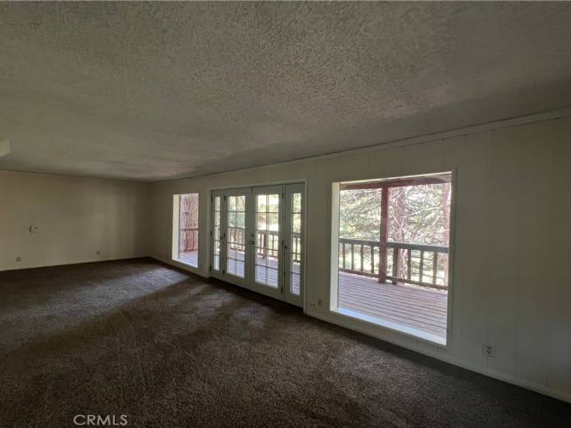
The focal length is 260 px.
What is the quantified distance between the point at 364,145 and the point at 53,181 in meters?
7.36

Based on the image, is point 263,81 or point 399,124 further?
point 399,124

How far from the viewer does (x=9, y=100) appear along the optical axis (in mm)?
1905

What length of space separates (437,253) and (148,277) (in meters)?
5.78

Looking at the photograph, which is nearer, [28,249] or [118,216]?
[28,249]

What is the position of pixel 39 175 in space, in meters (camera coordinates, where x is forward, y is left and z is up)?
(6.14, 5.84, 0.91)

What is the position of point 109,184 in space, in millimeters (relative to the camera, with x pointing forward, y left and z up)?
(7156, 4872, 817)

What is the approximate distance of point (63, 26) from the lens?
1129 millimetres

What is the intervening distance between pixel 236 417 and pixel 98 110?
2.59 m

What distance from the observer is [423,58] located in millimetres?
1375

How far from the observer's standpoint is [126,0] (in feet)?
3.24

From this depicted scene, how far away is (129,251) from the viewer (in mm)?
7587

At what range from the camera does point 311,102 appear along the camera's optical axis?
6.31 ft

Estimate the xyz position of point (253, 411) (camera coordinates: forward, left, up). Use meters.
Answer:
(1.95, 0.24, -1.47)

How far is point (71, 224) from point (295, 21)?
25.8 ft

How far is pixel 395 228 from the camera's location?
18.3 ft

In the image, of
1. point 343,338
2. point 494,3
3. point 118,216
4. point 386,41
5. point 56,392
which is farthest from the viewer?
point 118,216

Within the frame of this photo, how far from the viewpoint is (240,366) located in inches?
97.9

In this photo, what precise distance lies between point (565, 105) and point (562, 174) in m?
0.51

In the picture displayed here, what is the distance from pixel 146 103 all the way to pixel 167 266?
5.54 meters

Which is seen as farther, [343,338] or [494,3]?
[343,338]

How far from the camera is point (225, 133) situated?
2.67 metres

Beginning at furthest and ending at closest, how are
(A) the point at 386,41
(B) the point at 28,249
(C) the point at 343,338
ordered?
(B) the point at 28,249 → (C) the point at 343,338 → (A) the point at 386,41
